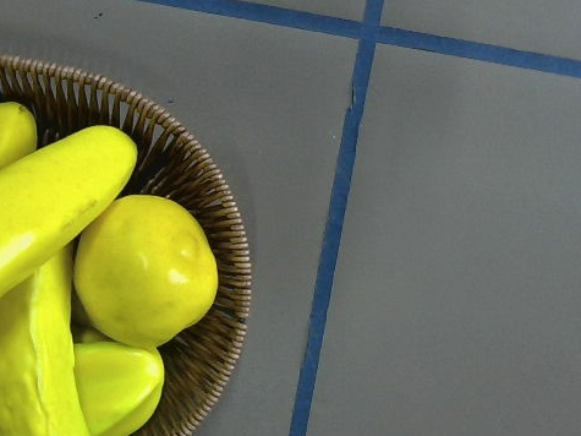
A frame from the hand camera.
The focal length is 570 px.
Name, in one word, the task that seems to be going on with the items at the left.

Sorting

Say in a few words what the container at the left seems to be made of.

Woven brown wicker

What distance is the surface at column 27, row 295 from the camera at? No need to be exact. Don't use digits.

Two hundred forty-nine millimetres

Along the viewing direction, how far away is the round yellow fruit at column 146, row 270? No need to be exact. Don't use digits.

Two hundred sixty-two millimetres

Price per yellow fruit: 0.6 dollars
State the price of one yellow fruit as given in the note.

One yellow fruit costs 0.6 dollars.

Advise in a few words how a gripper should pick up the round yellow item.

Grip gently around its sides

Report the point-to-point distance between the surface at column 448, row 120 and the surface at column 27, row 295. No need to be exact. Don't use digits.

Two hundred forty-nine millimetres

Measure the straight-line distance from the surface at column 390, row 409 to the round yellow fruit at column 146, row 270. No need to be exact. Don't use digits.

One hundred eighty-five millimetres

